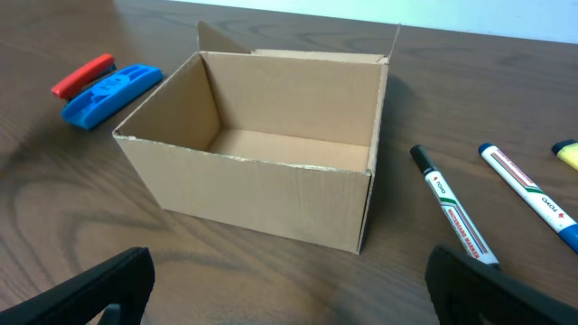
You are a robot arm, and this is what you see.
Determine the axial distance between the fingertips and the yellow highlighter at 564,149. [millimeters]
191 millimeters
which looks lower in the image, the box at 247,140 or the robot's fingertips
the robot's fingertips
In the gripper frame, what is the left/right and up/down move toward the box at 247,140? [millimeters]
46 millimeters left; 49 millimeters down
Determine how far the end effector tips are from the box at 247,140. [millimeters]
258 millimeters
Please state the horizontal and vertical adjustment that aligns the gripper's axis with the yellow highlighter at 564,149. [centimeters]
26.9 centimeters right; 3.5 centimeters down
